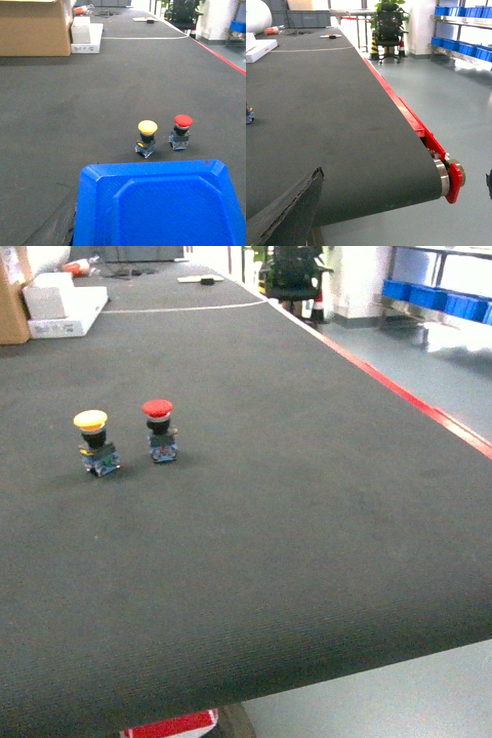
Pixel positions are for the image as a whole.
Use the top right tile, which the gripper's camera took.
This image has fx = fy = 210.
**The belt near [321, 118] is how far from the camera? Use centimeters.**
61.7 cm

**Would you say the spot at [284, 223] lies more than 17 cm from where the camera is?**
nope

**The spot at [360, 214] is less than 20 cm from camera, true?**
nope

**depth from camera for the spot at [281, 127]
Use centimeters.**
57.1 cm

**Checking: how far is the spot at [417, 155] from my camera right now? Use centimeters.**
45.5 cm

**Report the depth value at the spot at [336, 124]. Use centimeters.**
58.3 cm

